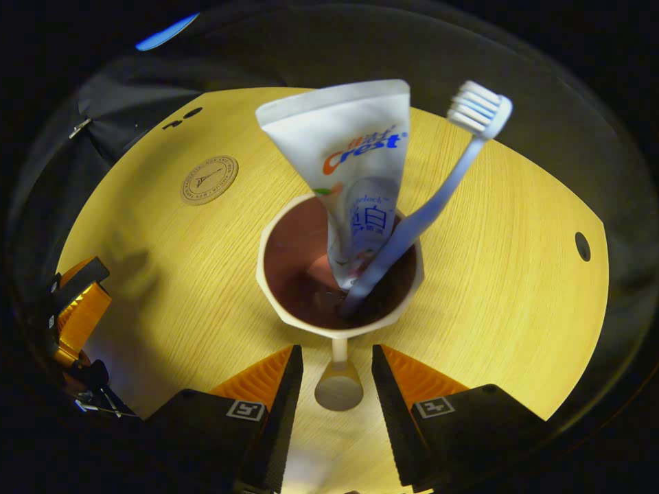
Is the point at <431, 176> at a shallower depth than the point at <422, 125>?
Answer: Yes
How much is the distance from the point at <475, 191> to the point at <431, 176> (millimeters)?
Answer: 59 mm
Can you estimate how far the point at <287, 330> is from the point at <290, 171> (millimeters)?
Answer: 197 mm
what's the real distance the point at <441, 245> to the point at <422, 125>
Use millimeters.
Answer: 221 mm
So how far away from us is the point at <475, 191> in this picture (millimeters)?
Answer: 215 mm
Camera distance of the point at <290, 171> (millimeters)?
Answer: 246 mm
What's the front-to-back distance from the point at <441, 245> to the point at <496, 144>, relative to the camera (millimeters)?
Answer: 50 mm
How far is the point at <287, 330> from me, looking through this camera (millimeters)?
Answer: 177 mm
